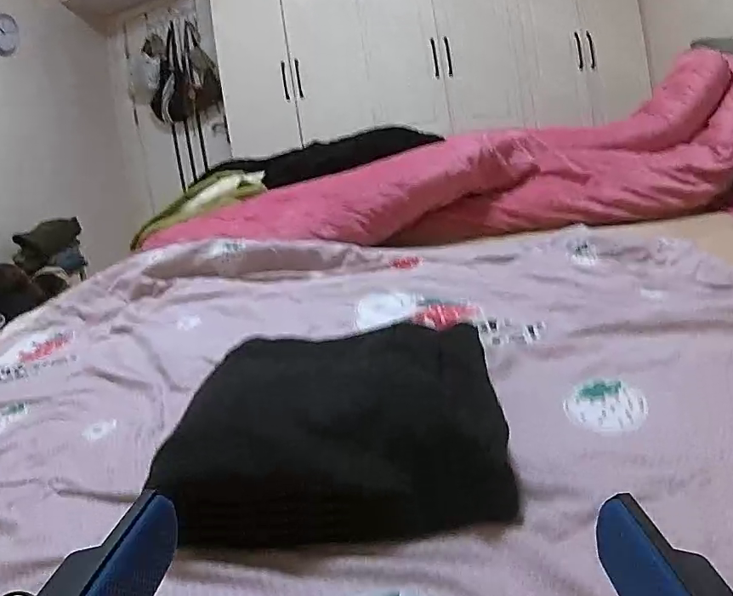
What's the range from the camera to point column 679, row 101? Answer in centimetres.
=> around 122.2 centimetres
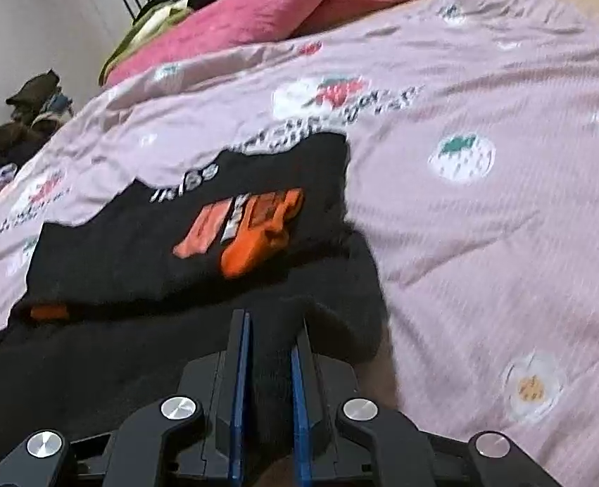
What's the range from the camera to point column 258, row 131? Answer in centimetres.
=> around 56.0 centimetres
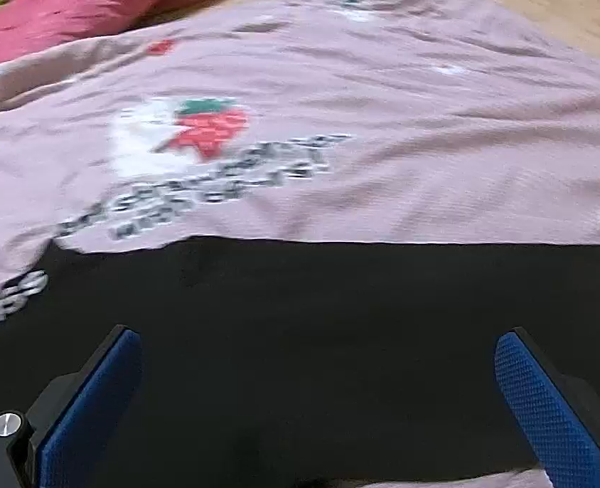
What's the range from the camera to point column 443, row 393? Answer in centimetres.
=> around 19.4 centimetres
